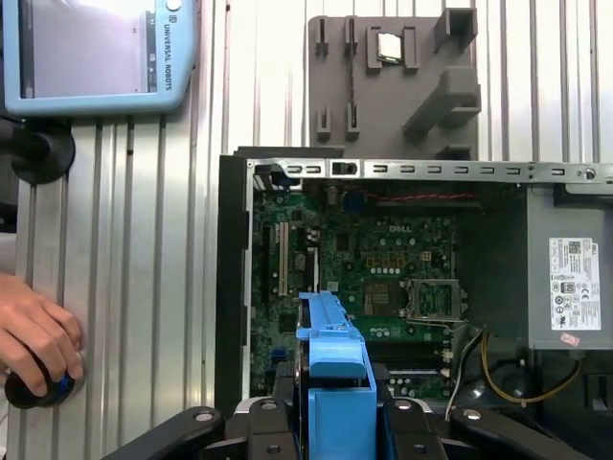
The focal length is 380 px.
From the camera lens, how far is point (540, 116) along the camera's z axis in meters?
0.489

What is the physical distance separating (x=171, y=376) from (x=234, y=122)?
1.069ft

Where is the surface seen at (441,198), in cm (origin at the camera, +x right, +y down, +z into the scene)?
(11.3, -2.9, 31.5)

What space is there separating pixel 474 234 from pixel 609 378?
6.77 inches

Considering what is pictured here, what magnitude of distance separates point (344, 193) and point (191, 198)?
0.631 ft

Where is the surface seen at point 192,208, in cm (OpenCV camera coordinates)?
(-14.1, -3.3, 47.7)

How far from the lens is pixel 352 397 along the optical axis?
11.5cm

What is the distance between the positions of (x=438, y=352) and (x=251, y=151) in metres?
0.315

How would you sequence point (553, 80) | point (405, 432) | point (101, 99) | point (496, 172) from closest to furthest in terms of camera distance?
point (405, 432), point (496, 172), point (101, 99), point (553, 80)

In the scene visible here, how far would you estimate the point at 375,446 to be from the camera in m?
0.114

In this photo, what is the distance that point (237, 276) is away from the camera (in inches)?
11.72

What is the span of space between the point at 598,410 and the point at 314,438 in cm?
32.7

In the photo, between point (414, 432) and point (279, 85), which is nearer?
point (414, 432)

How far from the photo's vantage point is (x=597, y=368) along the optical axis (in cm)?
34.9

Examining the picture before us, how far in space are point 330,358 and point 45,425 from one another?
508 millimetres

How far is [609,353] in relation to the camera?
33.3 cm

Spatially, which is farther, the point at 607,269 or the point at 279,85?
the point at 279,85

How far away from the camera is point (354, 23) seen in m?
0.461

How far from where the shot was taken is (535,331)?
0.314 meters

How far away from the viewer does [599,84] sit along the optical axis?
0.493 m

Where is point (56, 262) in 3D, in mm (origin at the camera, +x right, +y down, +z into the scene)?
(-309, 35, 469)

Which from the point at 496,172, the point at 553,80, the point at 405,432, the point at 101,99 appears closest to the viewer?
the point at 405,432

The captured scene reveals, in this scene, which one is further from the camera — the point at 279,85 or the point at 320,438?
the point at 279,85
